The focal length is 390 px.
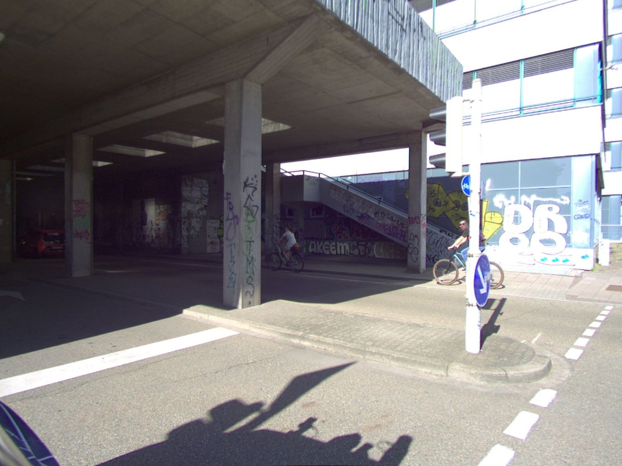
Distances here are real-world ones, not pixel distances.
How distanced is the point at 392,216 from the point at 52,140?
1203cm

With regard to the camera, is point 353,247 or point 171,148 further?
point 353,247

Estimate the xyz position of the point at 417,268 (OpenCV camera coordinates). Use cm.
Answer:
(370, 119, 1335)

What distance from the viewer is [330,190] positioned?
17.8m

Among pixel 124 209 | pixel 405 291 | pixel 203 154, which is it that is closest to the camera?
pixel 405 291

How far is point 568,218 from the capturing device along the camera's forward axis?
43.9ft

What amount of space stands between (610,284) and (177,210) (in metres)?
19.9

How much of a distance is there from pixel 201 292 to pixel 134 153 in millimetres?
12428

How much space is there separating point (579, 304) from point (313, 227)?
549 inches

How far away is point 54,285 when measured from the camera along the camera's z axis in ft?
34.3

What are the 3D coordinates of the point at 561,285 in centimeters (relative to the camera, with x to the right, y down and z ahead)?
(693, 140, 1054)

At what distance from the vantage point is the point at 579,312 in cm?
728

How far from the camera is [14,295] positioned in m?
9.27

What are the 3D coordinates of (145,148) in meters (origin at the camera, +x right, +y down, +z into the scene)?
(-6.80, -3.38, 16.16)

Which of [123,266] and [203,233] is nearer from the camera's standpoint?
[123,266]

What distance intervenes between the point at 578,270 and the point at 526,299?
20.1 ft

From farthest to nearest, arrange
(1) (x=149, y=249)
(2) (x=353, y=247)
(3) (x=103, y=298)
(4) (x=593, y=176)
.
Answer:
(1) (x=149, y=249), (2) (x=353, y=247), (4) (x=593, y=176), (3) (x=103, y=298)

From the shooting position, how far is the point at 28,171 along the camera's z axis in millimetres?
22640

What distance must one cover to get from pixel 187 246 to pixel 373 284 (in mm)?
14074

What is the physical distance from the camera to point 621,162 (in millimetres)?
27316

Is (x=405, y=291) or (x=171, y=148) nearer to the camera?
(x=405, y=291)

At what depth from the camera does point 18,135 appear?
13.8 meters

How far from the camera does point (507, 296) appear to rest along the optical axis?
928 centimetres
